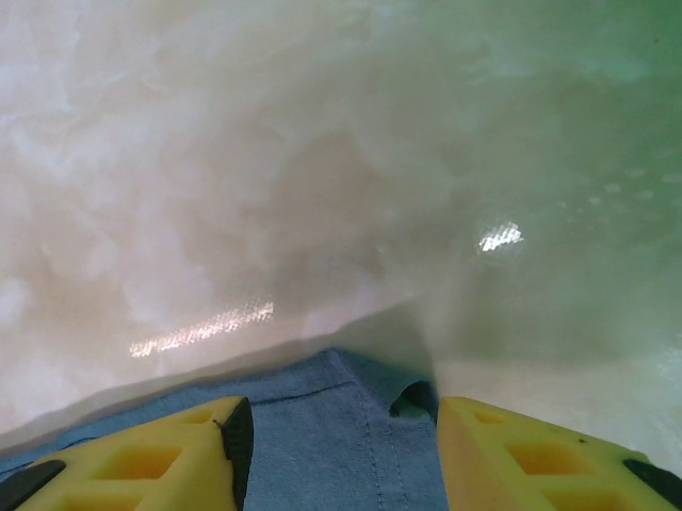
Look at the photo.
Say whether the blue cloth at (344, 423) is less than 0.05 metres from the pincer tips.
Yes.
